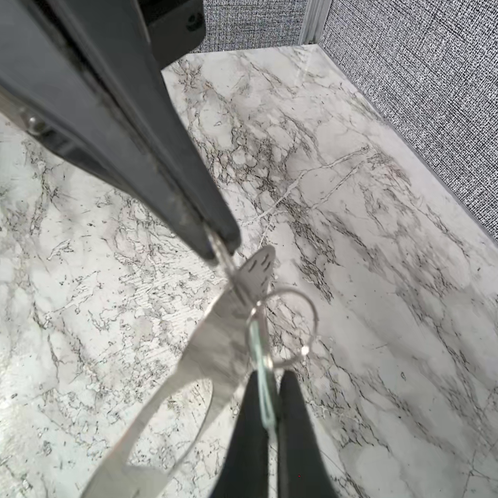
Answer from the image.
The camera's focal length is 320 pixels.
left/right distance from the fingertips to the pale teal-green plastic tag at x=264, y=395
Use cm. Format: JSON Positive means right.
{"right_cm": -0.2}
